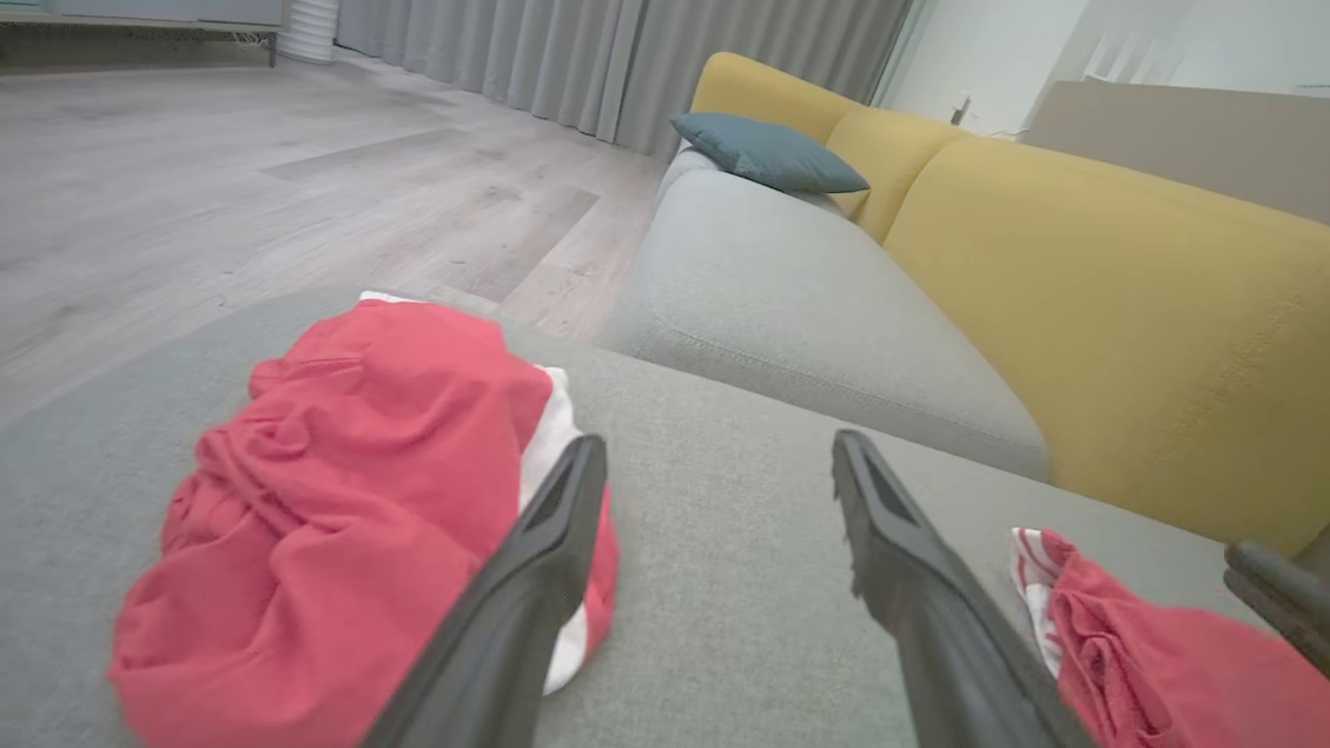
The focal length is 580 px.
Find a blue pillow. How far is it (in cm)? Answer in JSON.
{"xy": [768, 152], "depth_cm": 161.8}
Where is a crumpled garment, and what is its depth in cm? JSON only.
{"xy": [350, 505], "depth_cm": 18.2}
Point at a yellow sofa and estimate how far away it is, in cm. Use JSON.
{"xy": [1139, 306], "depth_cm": 70.3}
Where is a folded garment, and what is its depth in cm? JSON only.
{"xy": [1151, 672], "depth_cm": 24.8}
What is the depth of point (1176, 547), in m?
0.48
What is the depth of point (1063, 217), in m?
0.90
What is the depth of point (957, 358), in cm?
78.9
